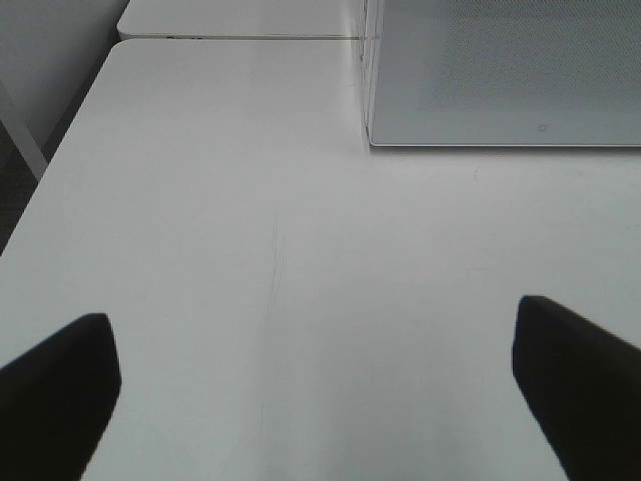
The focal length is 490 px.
Prompt: what is distance of point (145, 108) to the camera
I need it in metres. Answer in JSON.
Response: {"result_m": 0.608}

Prompt: As seen in the photo, which lies farther from the camera: point (30, 95) or point (421, 236)? Answer in JSON.
Response: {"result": "point (30, 95)"}

Prompt: Compute the depth of point (454, 349) in camera coordinates. I need it in metres. Answer in JSON.
Response: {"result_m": 0.391}

Prompt: Does point (131, 394) lie farther from the camera than point (566, 213)? Answer in JSON.
Response: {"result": false}

Prompt: what is distance between point (454, 349) and point (30, 95)
I need it in metres. Answer in JSON.
Response: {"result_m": 0.548}

Prompt: How far does the camera sit from point (90, 445)? I need it in metres. Answer in JSON.
Response: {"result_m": 0.107}

Prompt: Measure the straight-line distance from point (145, 108) to point (90, 445). I need it in metres. Answer in JSON.
Response: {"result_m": 0.558}

Prompt: Measure the straight-line distance from point (566, 213) to point (131, 394). I need it in metres. Answer in JSON.
Response: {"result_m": 0.415}

